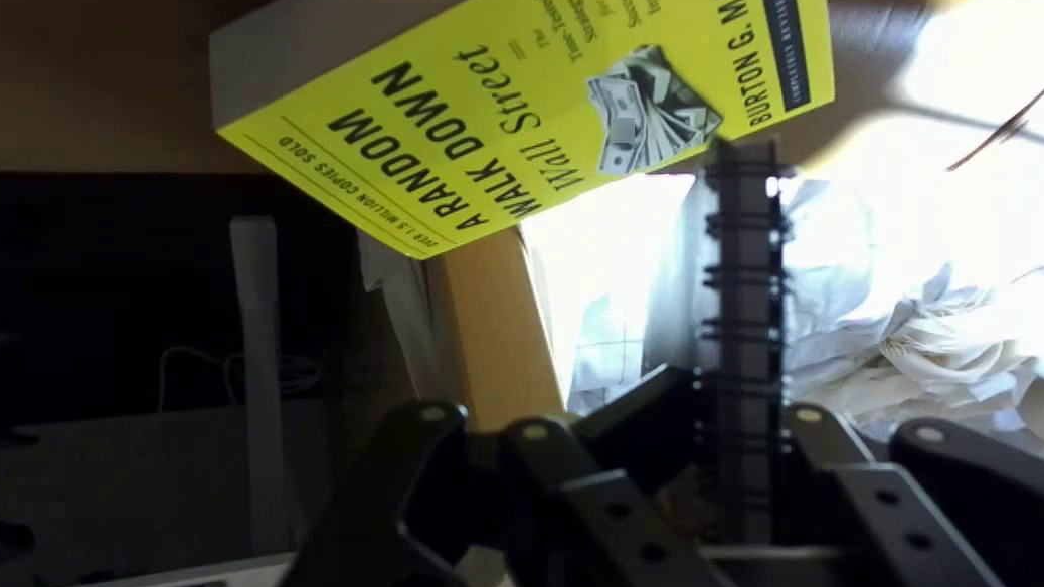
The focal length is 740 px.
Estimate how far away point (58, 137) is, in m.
0.303
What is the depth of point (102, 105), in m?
0.293
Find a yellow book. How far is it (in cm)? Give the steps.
Location: (450, 119)
Opposite edges: (213, 106), (817, 106)
Apparent size = 817 - 213 = 604 px
Real size: about 23.8 cm
Depth = focal length * real size / apparent size = 740 * 23.8 / 604 = 29.2 cm
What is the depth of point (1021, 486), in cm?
10.7
